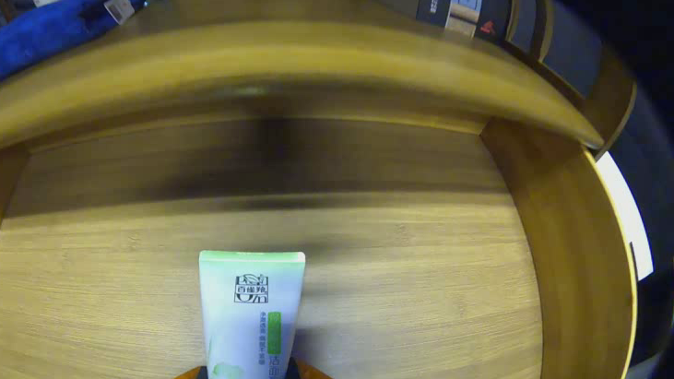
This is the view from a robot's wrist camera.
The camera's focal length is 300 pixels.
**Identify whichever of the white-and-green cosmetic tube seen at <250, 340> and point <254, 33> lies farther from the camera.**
Point <254, 33>.

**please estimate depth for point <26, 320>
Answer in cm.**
12.5 cm.

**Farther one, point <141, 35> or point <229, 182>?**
Point <229, 182>.

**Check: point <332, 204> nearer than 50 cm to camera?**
Yes.

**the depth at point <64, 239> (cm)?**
17.9 cm.

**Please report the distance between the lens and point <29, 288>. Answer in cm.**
14.2 cm.

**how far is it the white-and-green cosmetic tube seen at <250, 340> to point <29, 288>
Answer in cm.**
23.0 cm.

